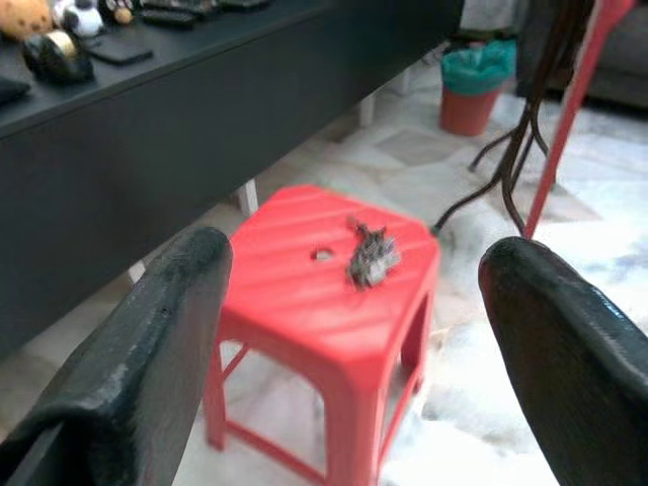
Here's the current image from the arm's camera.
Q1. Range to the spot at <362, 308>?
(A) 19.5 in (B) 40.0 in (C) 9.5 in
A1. A

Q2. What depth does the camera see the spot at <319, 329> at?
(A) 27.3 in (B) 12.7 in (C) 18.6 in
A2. C

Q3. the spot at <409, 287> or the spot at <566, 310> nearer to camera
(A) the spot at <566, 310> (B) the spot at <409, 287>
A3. A

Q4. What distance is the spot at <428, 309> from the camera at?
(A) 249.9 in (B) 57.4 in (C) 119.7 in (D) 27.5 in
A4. D

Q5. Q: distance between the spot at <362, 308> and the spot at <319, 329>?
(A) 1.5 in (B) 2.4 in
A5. B

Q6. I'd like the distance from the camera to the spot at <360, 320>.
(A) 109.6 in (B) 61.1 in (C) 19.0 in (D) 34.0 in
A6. C

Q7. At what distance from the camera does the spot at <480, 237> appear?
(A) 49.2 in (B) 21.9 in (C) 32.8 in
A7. A

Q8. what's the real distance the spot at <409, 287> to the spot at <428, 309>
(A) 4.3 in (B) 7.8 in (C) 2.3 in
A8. B

